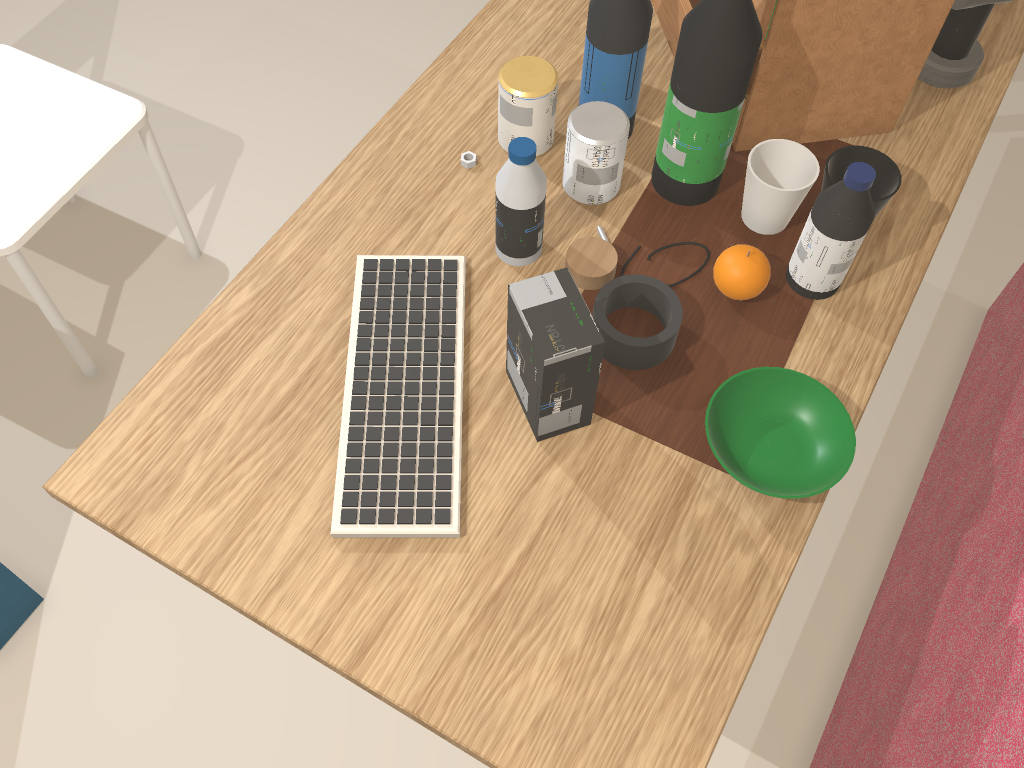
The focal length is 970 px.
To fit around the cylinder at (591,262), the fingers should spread 60 mm.
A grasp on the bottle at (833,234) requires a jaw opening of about 63 mm.
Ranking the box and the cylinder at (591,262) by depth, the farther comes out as the cylinder.
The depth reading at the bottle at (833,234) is 1057 mm.
